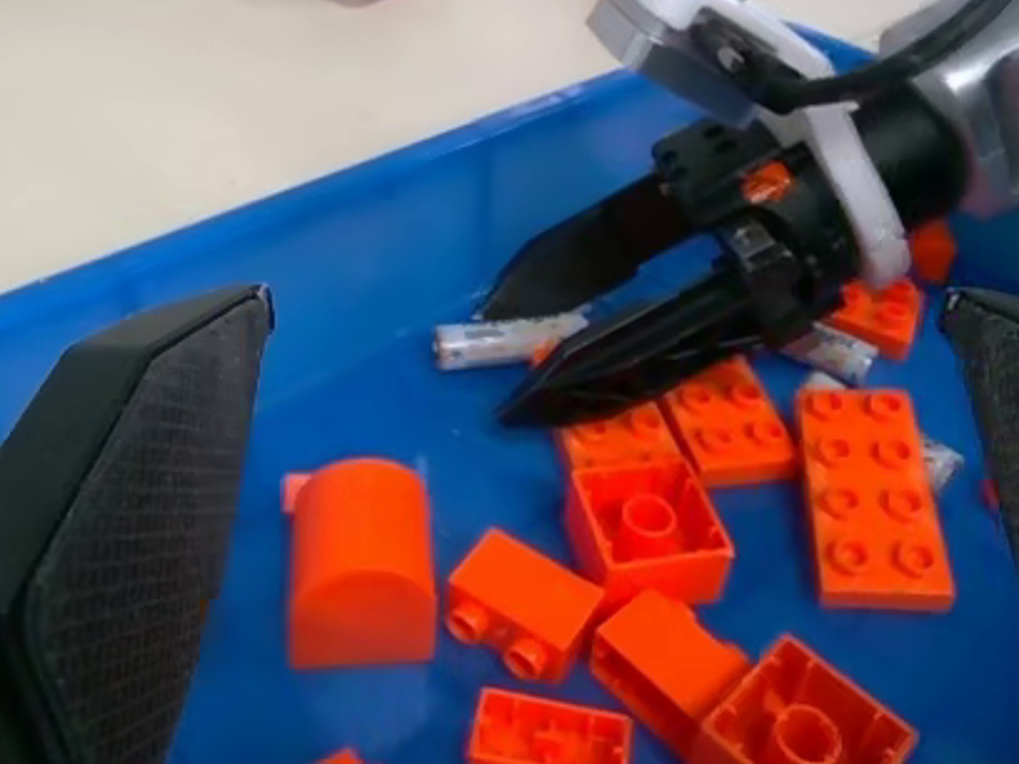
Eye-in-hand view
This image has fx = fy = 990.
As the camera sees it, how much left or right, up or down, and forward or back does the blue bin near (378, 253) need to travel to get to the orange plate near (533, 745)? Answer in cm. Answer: 4.3 cm right, 9.8 cm down, 9.0 cm back
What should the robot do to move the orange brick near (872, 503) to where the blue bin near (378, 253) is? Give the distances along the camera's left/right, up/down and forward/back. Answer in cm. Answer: 13.0 cm left, 6.3 cm up, 3.8 cm forward
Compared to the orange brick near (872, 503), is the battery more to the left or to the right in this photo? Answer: left
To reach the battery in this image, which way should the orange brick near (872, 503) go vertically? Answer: up
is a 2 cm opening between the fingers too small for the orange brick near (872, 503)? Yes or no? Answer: yes
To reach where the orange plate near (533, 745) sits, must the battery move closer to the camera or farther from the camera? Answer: closer
